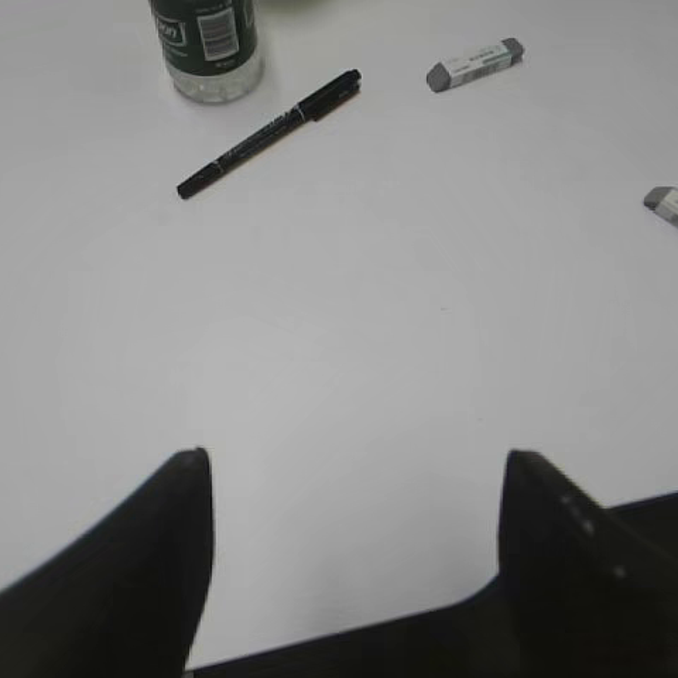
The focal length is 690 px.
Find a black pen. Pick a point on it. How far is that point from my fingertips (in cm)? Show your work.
Where the fingertips would meet: pixel (353, 496), depth ≈ 12.0 cm
Black pen: pixel (343, 88), depth ≈ 44.2 cm
Forward = object depth - fingertip depth = 44.2 - 12.0 = 32.2 cm
Right of the fingertips ≈ 0.0 cm
Down from the fingertips ≈ -17.4 cm
Straight-line distance = sqrt(forward^2 + right^2 + down^2) = sqrt(32.2^2 + 0.0^2 + (-17.4)^2) = 36.6 cm
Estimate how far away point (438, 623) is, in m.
0.306
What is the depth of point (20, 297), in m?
0.381
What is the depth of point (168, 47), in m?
0.405
